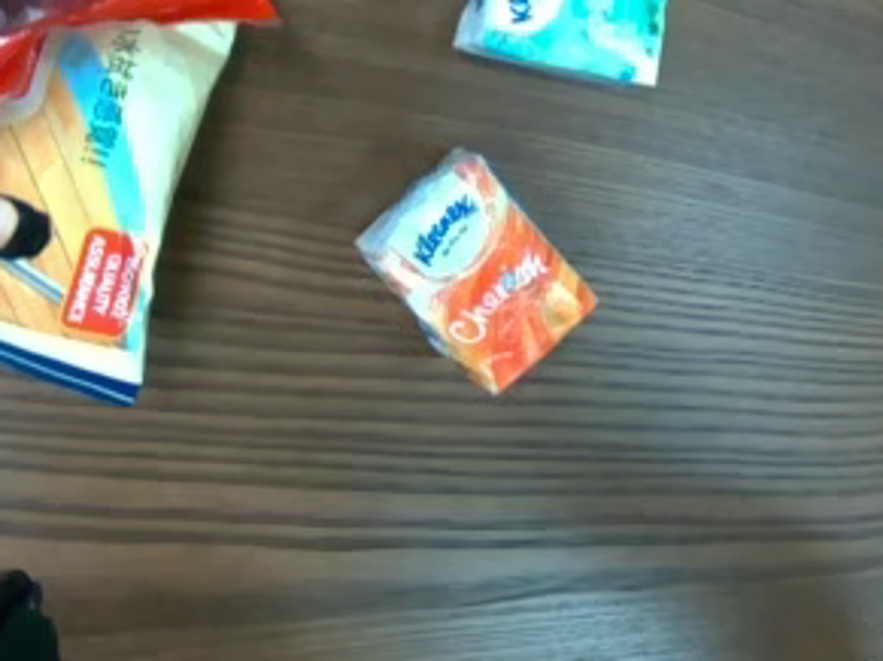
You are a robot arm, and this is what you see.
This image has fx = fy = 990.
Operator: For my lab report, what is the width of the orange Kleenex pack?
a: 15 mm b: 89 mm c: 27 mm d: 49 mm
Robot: d
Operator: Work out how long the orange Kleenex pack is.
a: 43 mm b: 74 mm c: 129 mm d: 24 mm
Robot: b
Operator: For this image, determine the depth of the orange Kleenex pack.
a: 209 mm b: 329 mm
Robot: b
